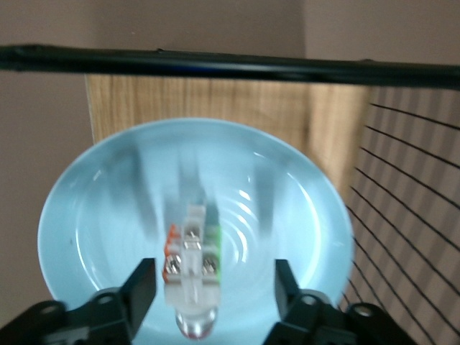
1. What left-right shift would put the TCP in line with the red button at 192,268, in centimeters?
1.1 cm left.
